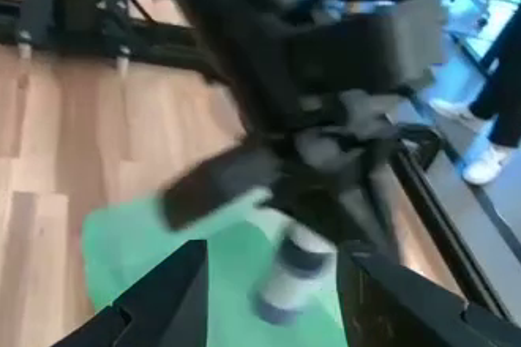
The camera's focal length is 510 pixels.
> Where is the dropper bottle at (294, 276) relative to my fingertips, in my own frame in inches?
It needs 1.3 inches right, 5.1 inches down and 8.0 inches forward.
